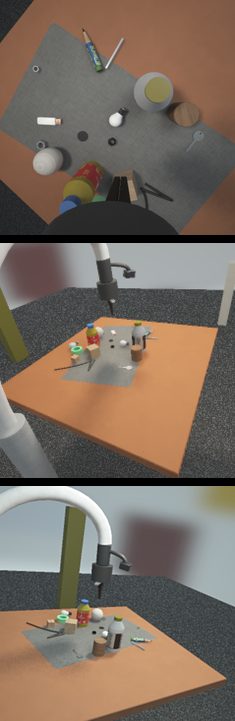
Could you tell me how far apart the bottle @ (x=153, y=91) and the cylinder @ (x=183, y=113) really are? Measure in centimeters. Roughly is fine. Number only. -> 10
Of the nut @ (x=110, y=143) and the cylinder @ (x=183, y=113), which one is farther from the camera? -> nut
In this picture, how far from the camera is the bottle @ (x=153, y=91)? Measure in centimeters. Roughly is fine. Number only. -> 16
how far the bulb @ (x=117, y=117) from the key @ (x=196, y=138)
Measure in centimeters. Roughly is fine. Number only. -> 18
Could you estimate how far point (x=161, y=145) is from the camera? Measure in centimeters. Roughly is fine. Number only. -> 30
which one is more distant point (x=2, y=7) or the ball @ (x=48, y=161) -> point (x=2, y=7)
